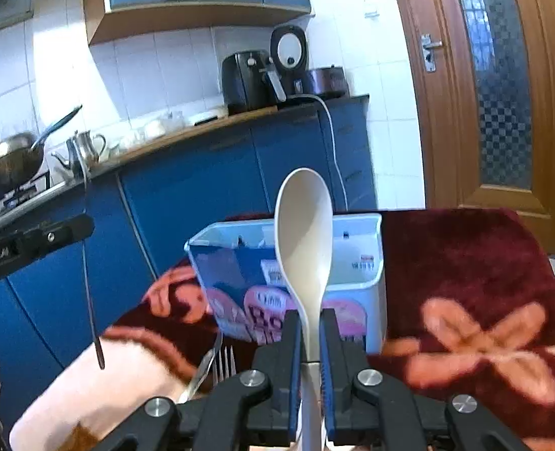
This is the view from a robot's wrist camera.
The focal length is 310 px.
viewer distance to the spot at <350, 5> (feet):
4
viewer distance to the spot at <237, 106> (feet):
4
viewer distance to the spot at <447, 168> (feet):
4
